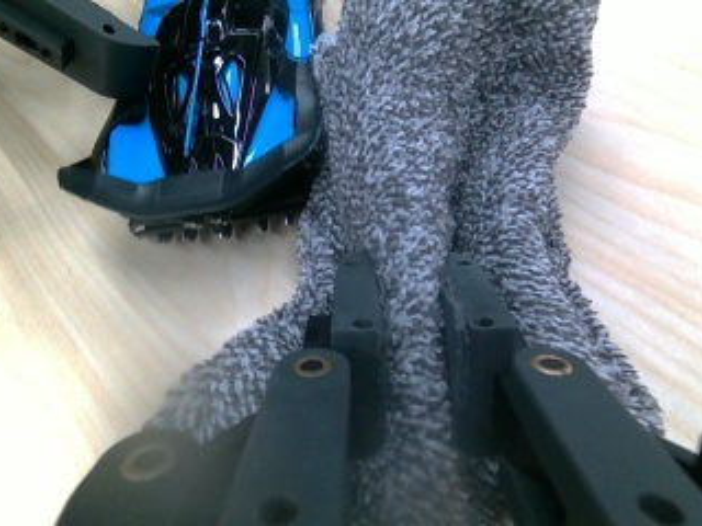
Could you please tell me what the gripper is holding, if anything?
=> A grey fuzzy cloth
I'd like the distance from the camera to pixel (402, 369). I need it in meters. Number only.
=> 0.072
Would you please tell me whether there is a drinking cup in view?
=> No, there isn't.
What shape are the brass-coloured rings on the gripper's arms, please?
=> Round
